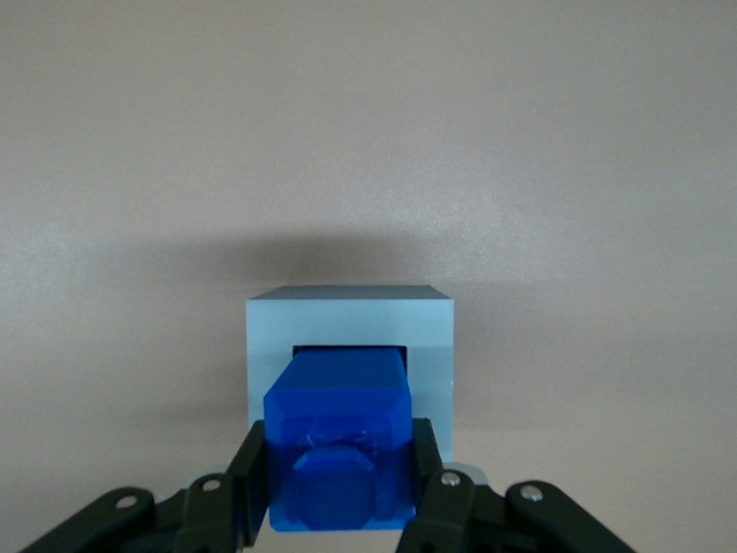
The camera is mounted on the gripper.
range to the spot at pixel x=395, y=366 (cm): 15.9
range to the spot at pixel x=554, y=144 (cm): 26.5
range to the spot at pixel x=104, y=328 (cm): 26.9
range to the spot at pixel x=653, y=131 (cm): 26.5
range to the spot at pixel x=68, y=103 (cm): 26.2
